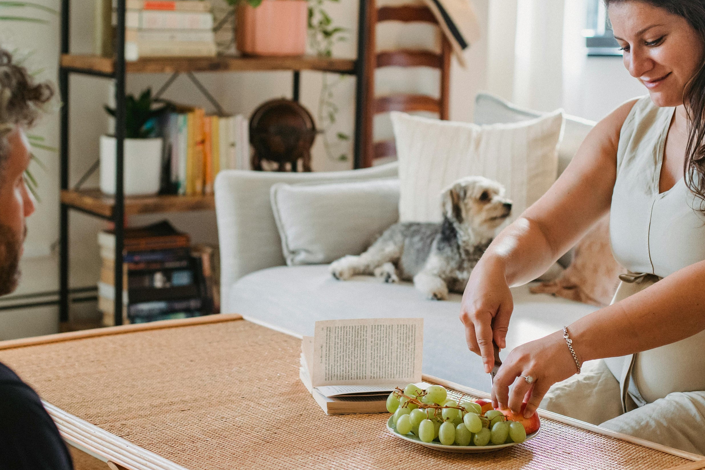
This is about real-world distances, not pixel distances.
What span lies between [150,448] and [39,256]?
2512 mm

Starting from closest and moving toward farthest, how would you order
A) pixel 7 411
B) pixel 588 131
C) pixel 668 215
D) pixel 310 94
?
pixel 7 411 < pixel 668 215 < pixel 588 131 < pixel 310 94

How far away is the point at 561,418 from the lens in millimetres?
1616

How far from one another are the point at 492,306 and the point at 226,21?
258 centimetres

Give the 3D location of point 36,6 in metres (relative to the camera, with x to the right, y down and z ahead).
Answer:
(-0.98, -0.70, 3.32)

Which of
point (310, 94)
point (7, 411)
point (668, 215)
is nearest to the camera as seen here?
point (7, 411)

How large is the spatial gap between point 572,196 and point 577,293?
0.82 meters

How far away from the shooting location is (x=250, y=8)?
369 cm

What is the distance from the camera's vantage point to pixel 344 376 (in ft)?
5.56

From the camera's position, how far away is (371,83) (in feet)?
13.9

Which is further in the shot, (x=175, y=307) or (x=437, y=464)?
(x=175, y=307)

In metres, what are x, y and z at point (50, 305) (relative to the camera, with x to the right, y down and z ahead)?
(-1.09, 0.26, 3.87)

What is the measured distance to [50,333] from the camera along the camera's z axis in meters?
4.01

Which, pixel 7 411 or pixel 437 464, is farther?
pixel 437 464

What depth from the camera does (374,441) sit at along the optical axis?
4.93 feet

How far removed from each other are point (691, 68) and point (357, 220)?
1.55m

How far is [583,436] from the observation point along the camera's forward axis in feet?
5.03

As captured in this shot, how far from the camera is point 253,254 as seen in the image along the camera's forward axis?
3.08 metres

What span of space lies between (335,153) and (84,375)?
262 cm

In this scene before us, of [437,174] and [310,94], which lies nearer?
[437,174]

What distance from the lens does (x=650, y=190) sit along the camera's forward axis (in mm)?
1770

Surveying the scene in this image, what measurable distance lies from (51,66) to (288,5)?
853mm

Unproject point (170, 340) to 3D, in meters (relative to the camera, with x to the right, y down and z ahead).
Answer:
(-0.36, 0.21, 2.09)
